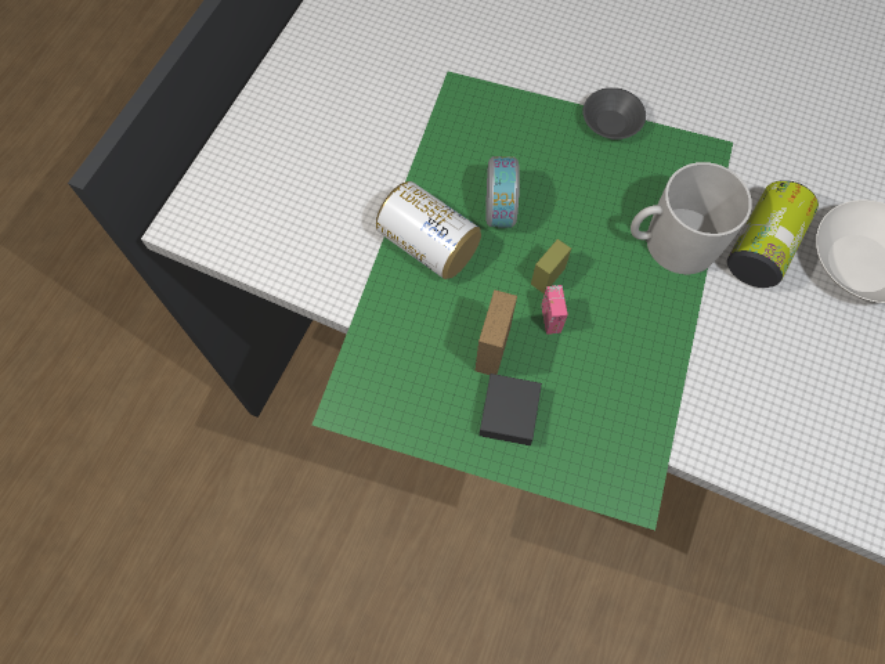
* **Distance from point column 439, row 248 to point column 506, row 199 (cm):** 10.0
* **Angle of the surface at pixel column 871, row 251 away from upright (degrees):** 90
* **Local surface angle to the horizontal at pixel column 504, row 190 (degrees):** 29
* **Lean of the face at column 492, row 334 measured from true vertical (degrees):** 90
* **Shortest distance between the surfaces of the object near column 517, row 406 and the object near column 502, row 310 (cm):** 0.6
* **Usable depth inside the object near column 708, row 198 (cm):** 9.4
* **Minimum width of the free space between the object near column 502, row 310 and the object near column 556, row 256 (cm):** 6.3
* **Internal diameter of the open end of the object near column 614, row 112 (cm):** 7.8
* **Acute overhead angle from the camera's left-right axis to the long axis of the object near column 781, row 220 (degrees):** 58
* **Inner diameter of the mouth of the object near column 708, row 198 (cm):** 9.1
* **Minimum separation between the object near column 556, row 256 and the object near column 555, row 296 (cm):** 1.5
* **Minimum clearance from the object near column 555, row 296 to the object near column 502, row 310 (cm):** 4.2
